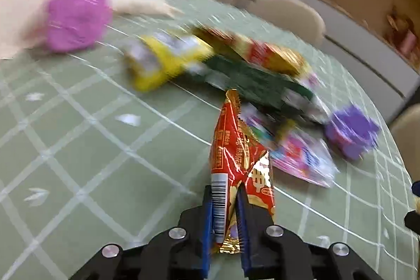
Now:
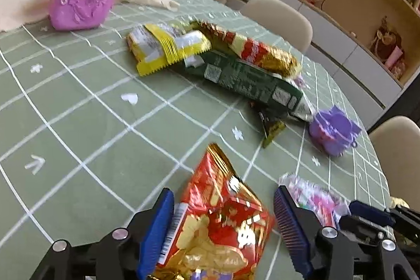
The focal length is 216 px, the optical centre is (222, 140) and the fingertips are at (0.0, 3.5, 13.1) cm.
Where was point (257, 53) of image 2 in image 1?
[263, 54]
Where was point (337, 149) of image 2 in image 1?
[356, 152]
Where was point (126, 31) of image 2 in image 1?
[124, 46]
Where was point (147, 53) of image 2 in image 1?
[146, 67]
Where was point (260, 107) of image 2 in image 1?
[271, 113]
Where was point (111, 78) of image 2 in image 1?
[109, 99]
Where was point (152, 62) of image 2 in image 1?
[152, 76]
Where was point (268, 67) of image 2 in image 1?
[276, 68]
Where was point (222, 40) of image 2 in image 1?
[226, 45]
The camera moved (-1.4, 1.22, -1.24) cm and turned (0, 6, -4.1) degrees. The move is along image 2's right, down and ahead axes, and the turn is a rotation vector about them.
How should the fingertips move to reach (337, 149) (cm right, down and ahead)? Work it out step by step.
Match in image 1: (356, 152)
Lens distortion: too large to triangulate
Depth ≈ 25.1 cm
Right of the camera ≈ 14.9 cm
Down from the camera ≈ 1.2 cm
Offset = (right, down, depth) - fingertips = (14.9, 1.2, 25.1) - (0.0, 3.5, 13.1) = (14.9, -2.3, 12.0) cm
If I closed now, would that point be between the fingertips? no
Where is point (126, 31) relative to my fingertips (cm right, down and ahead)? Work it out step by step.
Match in image 1: (124, 46)
Lens distortion: too large to triangulate
Depth ≈ 24.7 cm
Right of the camera ≈ -13.2 cm
Down from the camera ≈ -15.0 cm
Offset = (right, down, depth) - fingertips = (-13.2, -15.0, 24.7) - (0.0, 3.5, 13.1) = (-13.2, -18.5, 11.6) cm
If I closed now, would that point be between the fingertips? no
